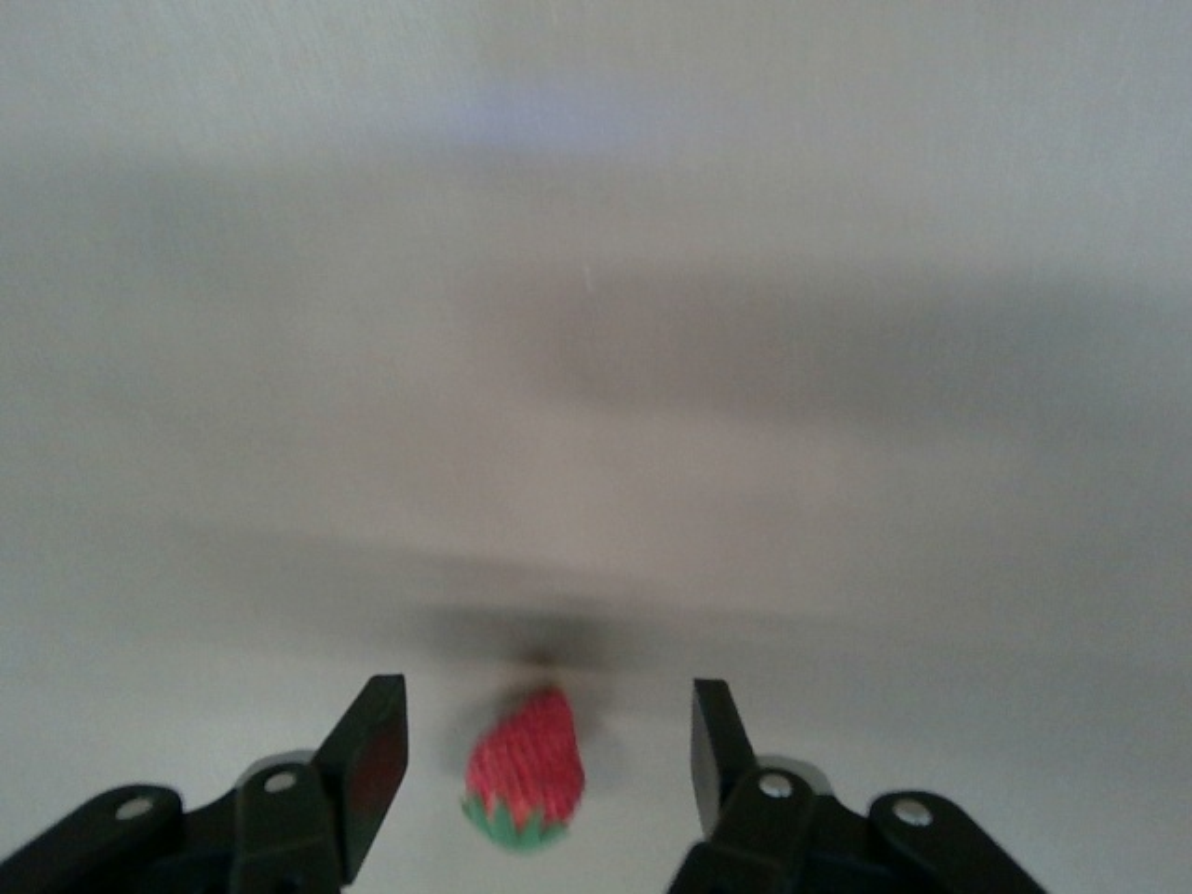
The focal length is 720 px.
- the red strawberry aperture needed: 3 centimeters.
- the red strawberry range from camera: 18 centimeters.
